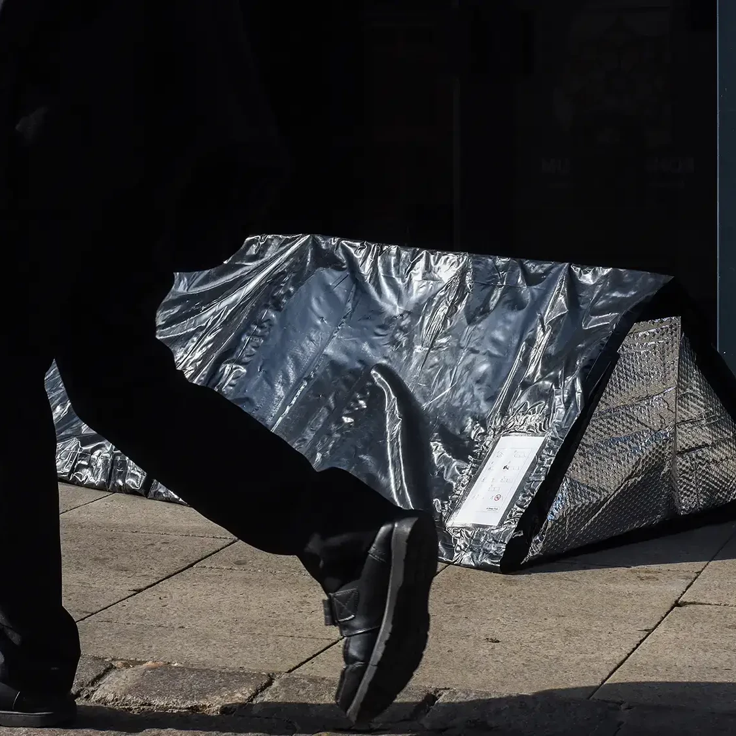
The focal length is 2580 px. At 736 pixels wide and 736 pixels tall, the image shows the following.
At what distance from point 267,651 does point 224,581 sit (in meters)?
1.34

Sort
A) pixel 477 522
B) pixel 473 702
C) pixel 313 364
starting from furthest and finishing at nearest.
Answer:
pixel 313 364 > pixel 477 522 > pixel 473 702

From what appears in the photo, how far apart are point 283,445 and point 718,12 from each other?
22.1 ft

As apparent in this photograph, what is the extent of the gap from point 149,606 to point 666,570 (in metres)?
1.77

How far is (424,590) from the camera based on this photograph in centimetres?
507

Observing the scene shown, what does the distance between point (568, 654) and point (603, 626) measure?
515 mm

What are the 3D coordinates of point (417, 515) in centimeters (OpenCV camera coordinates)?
(10, 29, 516)

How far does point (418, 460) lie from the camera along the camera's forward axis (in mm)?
9250

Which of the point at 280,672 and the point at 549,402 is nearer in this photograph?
the point at 280,672

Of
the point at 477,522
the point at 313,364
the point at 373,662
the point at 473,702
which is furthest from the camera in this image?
the point at 313,364

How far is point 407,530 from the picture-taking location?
5.07 metres

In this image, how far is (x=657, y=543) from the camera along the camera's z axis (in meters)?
9.00

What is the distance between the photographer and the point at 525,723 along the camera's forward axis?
18.8ft

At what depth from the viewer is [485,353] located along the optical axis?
31.2 feet

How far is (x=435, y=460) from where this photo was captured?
9219 millimetres

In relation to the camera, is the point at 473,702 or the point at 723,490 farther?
the point at 723,490

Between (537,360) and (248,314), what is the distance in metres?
2.10

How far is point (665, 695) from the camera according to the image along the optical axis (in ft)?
19.8

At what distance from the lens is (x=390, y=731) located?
18.7 feet

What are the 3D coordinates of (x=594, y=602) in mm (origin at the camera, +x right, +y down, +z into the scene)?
(670, 693, 7629)

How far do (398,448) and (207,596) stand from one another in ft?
5.79

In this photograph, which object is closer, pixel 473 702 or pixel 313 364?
pixel 473 702

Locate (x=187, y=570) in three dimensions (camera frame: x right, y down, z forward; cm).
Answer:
(-59, 66, 838)
